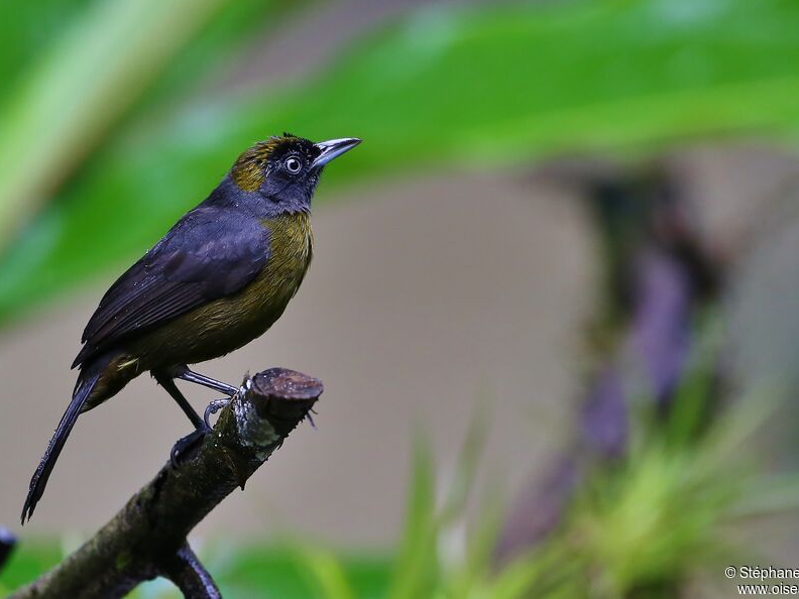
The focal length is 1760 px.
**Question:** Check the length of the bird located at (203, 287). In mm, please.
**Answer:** 165 millimeters

